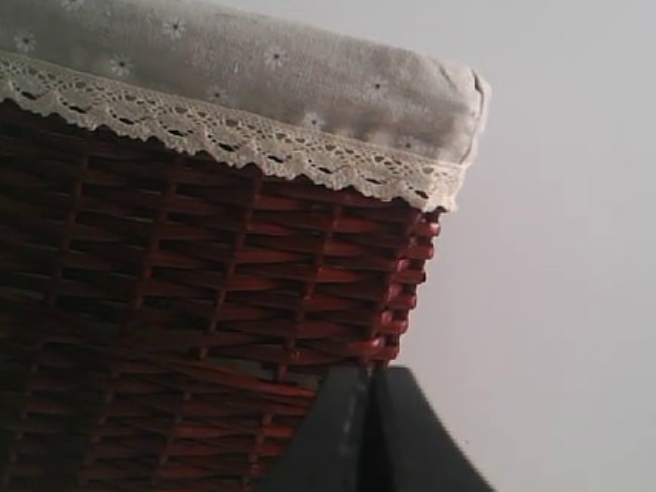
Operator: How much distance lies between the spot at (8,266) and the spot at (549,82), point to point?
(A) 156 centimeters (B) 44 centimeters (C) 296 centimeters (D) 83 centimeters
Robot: (B)
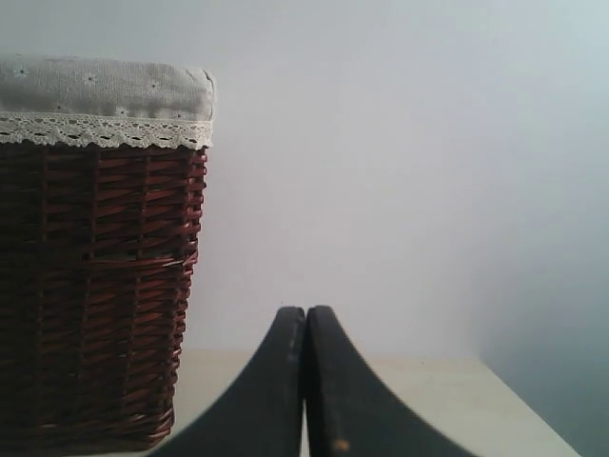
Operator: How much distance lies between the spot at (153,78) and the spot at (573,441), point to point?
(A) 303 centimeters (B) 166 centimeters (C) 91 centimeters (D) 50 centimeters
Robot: (C)
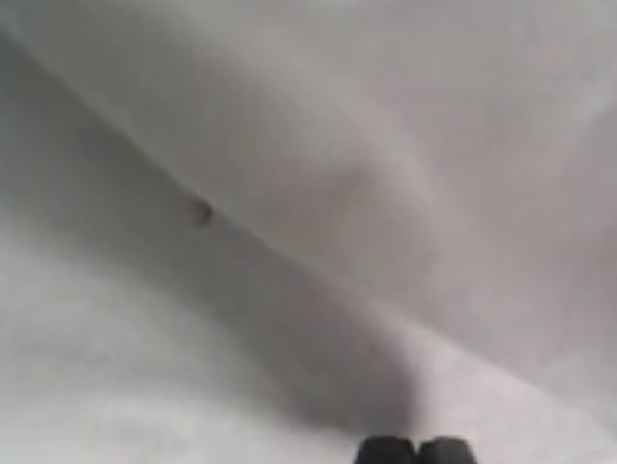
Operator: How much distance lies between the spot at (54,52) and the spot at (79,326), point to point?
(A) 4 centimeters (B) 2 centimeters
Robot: (A)
